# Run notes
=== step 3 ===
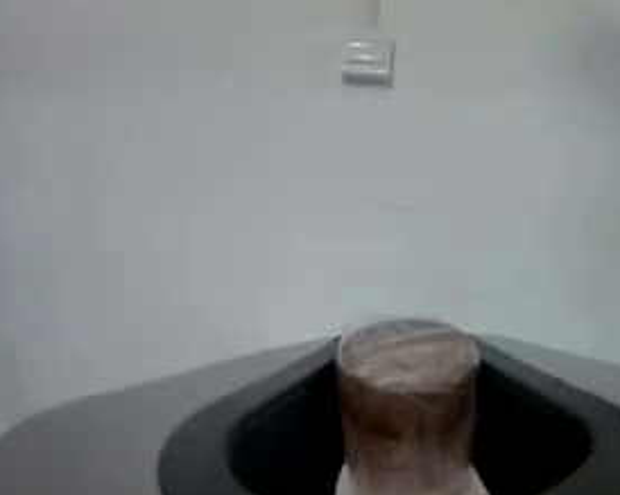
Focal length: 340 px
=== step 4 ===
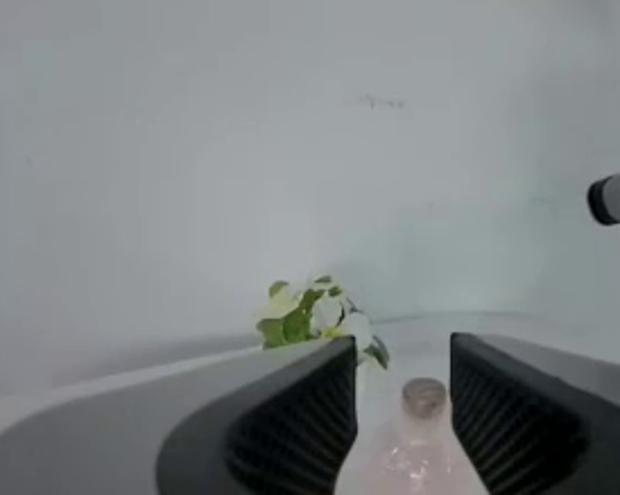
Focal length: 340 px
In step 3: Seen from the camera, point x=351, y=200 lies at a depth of 584 mm.
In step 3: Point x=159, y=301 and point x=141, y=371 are 185 mm apart.
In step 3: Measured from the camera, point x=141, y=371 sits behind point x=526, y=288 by 232 mm.
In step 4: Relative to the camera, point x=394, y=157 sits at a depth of 456 mm.
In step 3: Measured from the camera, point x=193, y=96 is 627 mm away.
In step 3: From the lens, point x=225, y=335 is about 692 mm away.
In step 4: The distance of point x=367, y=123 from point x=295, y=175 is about 125 mm.
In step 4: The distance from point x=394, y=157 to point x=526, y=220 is 240 mm.
